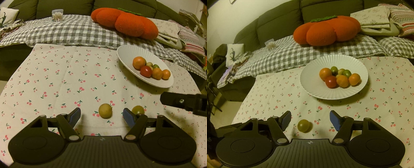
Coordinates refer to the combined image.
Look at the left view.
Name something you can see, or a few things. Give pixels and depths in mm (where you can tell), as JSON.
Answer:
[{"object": "small clear jar", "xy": [57, 14]}, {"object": "green fruit", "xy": [137, 110], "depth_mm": 173}, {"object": "orange pumpkin cushion", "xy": [124, 21], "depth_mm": 305}, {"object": "grey checked blanket", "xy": [71, 30], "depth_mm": 323}, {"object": "white ribbed plate", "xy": [130, 54], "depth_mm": 313}, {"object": "cherry-print cloth", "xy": [64, 80], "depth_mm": 221}]

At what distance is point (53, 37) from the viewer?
31.0 centimetres

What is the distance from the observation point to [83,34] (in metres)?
0.329

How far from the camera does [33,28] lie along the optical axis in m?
0.309

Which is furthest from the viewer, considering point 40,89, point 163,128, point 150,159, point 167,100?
point 40,89

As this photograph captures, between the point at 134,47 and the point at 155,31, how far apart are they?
0.539ft

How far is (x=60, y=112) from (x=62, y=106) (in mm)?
12

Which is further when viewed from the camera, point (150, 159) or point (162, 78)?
point (162, 78)

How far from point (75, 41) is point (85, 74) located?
6.69 inches

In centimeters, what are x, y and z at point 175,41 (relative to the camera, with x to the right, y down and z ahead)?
(48.2, -29.9, 44.3)

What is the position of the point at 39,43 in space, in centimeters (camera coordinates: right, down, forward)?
(-25.9, -18.1, 30.9)

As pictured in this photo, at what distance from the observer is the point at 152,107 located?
0.208 m

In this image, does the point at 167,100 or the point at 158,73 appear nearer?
the point at 167,100

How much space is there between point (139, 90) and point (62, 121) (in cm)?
20.5

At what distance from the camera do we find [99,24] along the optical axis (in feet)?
1.277

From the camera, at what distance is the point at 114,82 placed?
9.45 inches

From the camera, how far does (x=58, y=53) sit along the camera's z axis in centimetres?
29.4

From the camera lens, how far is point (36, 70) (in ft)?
0.742
